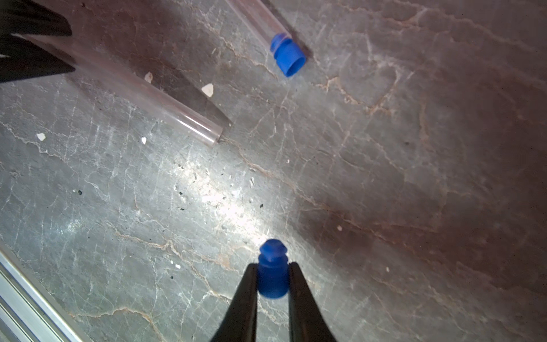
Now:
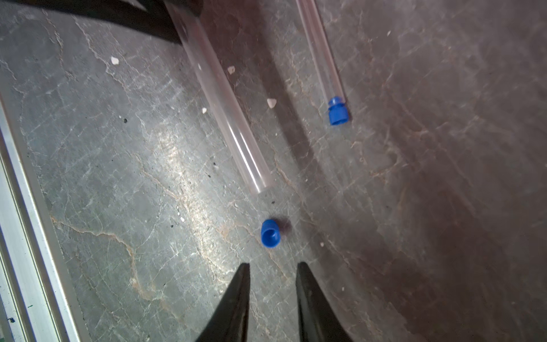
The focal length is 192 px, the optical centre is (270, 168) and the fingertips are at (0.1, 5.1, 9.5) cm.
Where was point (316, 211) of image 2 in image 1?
[316, 192]
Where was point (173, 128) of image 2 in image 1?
[124, 176]
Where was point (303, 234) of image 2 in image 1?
[311, 226]
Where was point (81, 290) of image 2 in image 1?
out of view
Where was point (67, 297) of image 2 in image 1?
out of view
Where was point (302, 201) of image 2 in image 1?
[293, 188]
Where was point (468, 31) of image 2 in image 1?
out of view
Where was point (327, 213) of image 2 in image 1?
[330, 189]
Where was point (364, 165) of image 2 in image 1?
[353, 105]
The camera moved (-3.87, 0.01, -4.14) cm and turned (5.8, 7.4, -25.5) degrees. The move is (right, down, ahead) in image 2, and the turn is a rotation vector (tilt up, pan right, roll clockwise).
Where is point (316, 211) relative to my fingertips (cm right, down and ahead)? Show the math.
Match in image 1: (316, 192)
Lens distortion: small
With the camera's turn undone = (316, 192) rotated by (-5.8, -7.4, 25.5) degrees = (273, 223)
Shift in x = 273 - 316 = -43 px
Pixels from centre = 273 - 270 = 3 px
Depth = (focal length × move right - pixels from centre × move ahead) / shift = (192 × (-3.87) - 3 × (-4.14)) / (-43) = (-743.04 - (-12.42)) / (-43) = -730.62 / (-43) = 17.0 cm
Right of the camera ≈ 4.1 cm
Down from the camera ≈ 3.6 cm
Offset = (right, down, depth) - fingertips = (4.1, 3.6, 17.0) - (0.1, 5.1, 9.5) = (4.0, -1.5, 7.5) cm
Between the fingers? no
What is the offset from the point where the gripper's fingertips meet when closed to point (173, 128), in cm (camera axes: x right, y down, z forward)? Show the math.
Match in image 1: (124, 176)
Lens distortion: small
With the camera's turn undone = (124, 176) rotated by (-5.8, -7.4, 25.5) degrees = (91, 120)
Shift in x = 91 - 173 = -82 px
Pixels from centre = 91 - 270 = -179 px
Depth = (focal length × move right - pixels from centre × move ahead) / shift = (192 × (-3.87) - (-179) × (-4.14)) / (-82) = (-743.04 - 741.06) / (-82) = -1484.1 / (-82) = 18.1 cm
Right of the camera ≈ -9.2 cm
Down from the camera ≈ -3.4 cm
Offset = (right, down, depth) - fingertips = (-9.2, -3.4, 18.1) - (0.1, 5.1, 9.5) = (-9.3, -8.5, 8.6) cm
Between the fingers? no
